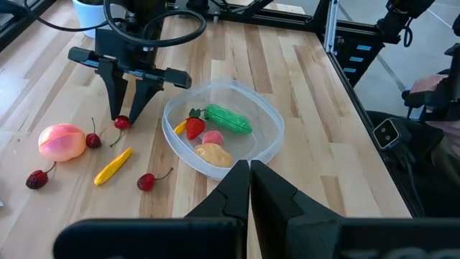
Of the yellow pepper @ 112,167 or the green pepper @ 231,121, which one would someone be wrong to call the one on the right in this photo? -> the yellow pepper
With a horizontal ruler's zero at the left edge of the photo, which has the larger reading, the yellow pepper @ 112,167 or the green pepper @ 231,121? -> the green pepper
